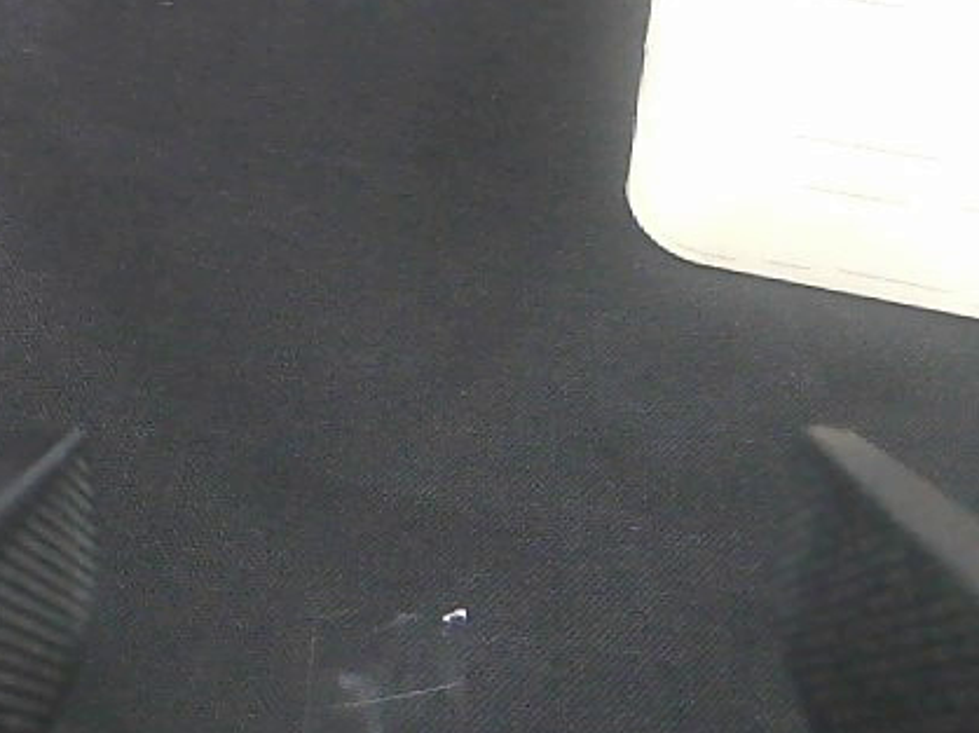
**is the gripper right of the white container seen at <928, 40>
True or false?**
False

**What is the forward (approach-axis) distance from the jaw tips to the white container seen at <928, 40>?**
225 millimetres

